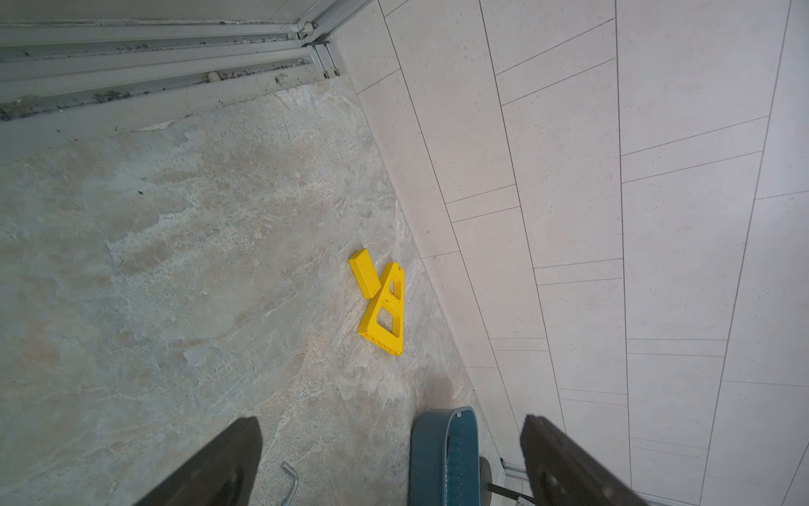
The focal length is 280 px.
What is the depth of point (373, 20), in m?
0.406
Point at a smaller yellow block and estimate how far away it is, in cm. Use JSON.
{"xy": [360, 260], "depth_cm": 37.7}
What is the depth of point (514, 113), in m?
0.401
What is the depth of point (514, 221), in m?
0.483
